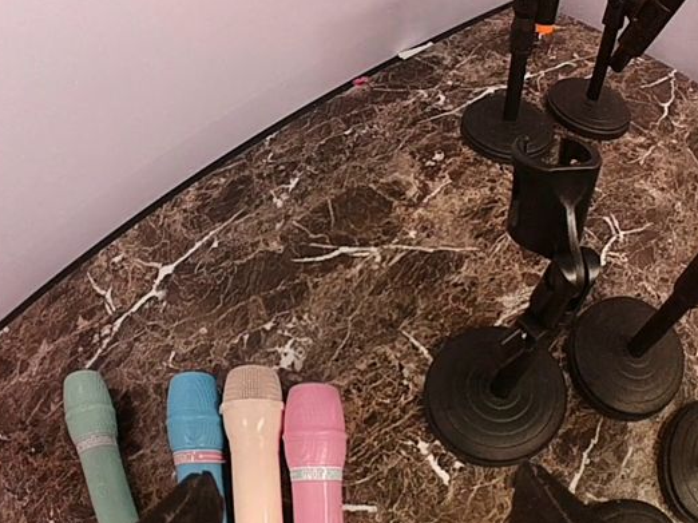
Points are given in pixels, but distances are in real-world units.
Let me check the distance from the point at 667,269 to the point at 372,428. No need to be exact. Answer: Close to 316 mm.
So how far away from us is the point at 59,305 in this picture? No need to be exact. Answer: Close to 423 mm.
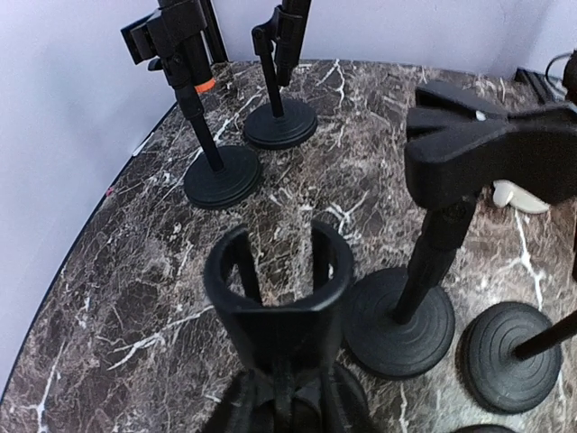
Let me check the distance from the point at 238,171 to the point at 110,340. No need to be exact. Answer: Close to 263 mm.
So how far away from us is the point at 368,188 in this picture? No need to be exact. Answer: Close to 364 mm.
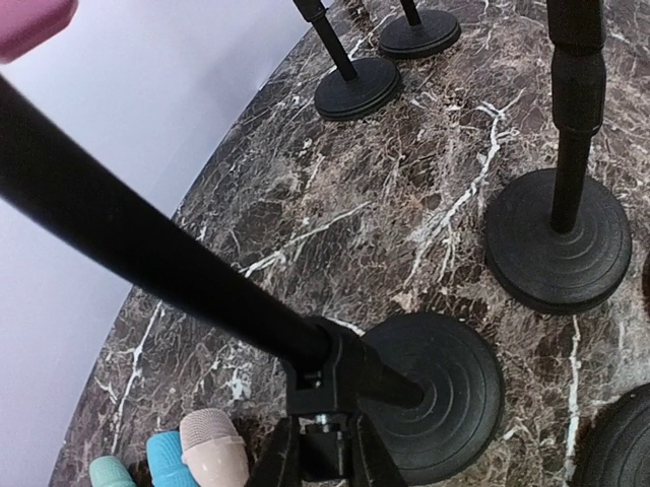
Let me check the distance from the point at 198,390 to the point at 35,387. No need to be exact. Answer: Close to 292 mm.
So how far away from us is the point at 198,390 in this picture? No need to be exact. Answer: Close to 286 mm.
